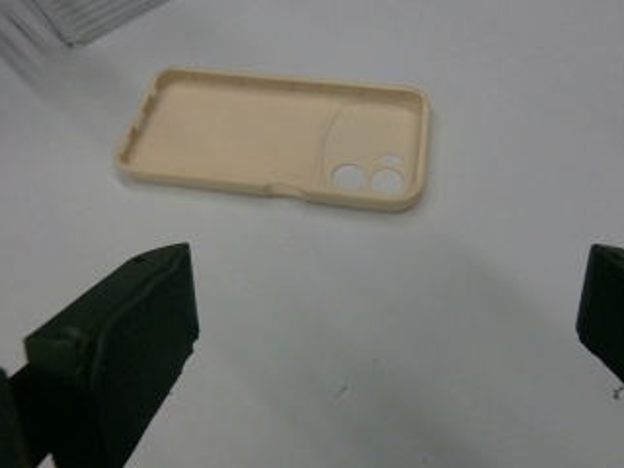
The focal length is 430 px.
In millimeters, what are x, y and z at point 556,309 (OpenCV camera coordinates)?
(112, 34, 184)

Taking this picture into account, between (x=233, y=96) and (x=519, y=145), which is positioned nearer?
(x=519, y=145)

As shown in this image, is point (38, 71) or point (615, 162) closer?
point (615, 162)

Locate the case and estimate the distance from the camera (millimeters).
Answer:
(277, 137), 247 millimeters

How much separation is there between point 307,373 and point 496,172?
143mm

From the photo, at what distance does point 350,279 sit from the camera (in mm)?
202

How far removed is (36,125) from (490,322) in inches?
11.09

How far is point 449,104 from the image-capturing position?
247 mm

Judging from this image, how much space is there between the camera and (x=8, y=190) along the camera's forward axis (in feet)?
0.81

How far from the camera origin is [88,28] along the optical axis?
310 millimetres

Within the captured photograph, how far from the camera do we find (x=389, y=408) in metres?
0.17

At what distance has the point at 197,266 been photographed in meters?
0.21

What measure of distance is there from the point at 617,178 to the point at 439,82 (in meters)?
0.11

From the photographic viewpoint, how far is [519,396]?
0.17 m

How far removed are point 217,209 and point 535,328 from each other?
0.544ft

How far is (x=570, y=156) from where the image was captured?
0.22 m

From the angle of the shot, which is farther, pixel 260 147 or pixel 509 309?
pixel 260 147

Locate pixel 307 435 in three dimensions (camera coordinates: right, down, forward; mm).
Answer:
(-2, 82, 172)
